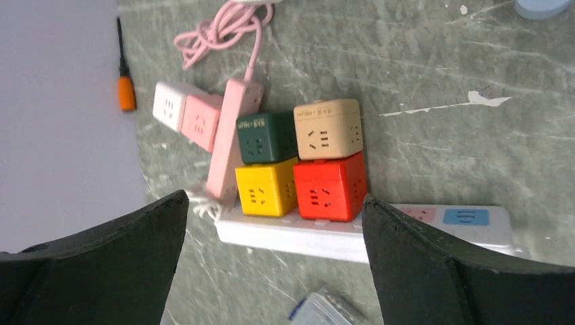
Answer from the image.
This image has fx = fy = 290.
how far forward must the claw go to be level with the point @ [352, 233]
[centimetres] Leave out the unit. 4.0
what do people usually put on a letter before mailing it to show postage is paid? a stamp
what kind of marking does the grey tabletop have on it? pale scuffs and thin crack-like lines
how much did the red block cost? can't tell from the photo
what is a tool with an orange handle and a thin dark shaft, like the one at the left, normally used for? it looks like a screwdriver, which is normally used for turning screws.
